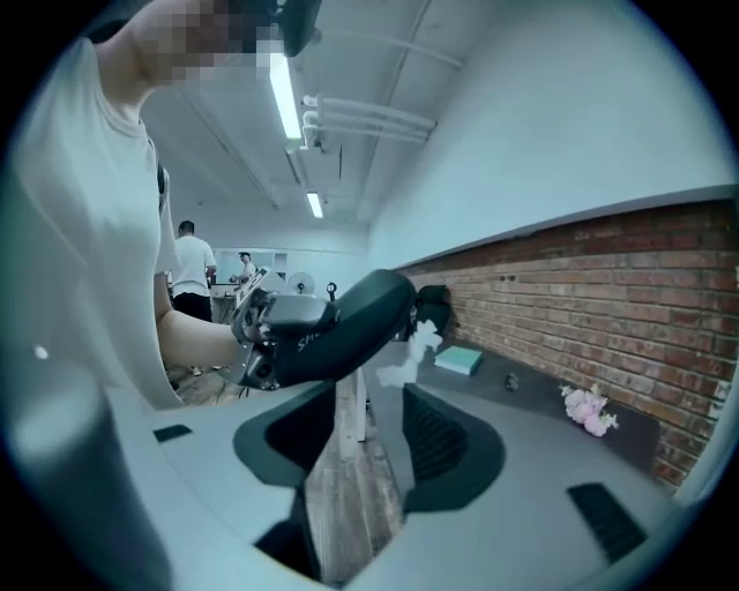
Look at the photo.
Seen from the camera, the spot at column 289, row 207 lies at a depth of 4.2 m.
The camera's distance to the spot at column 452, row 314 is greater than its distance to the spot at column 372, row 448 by 0.4 m.
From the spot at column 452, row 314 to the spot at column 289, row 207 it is 4.9 m.
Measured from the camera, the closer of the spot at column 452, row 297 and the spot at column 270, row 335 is the spot at column 270, row 335.
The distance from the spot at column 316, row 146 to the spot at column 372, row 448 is 3.1 m.
